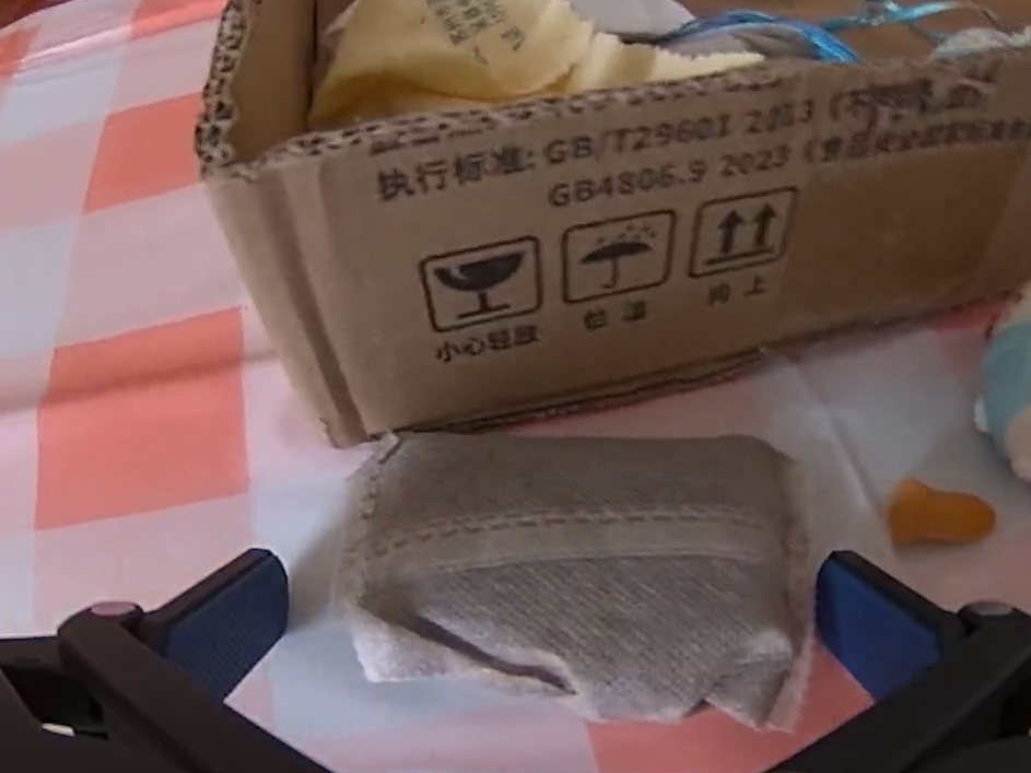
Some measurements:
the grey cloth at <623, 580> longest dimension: 3.1 inches
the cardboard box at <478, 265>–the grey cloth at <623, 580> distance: 2.2 inches
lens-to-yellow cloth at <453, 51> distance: 7.3 inches
